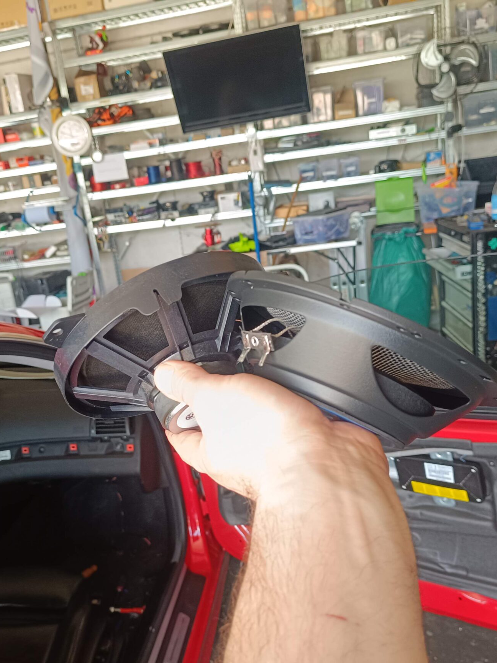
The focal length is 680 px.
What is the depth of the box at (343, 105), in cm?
430.9
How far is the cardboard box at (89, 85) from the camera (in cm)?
503.3
